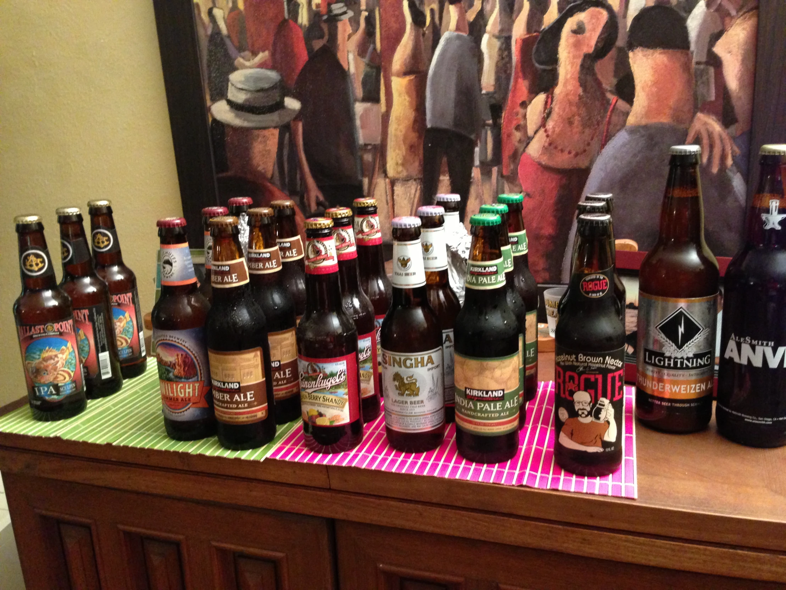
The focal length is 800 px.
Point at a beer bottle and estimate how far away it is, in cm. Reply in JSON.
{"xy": [678, 308], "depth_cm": 78.7}
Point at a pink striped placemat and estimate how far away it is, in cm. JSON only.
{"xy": [457, 466], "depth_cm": 77.7}
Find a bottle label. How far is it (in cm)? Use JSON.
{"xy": [676, 348], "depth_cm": 79.3}
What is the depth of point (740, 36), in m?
1.08
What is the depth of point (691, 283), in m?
0.79
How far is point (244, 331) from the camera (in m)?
0.80
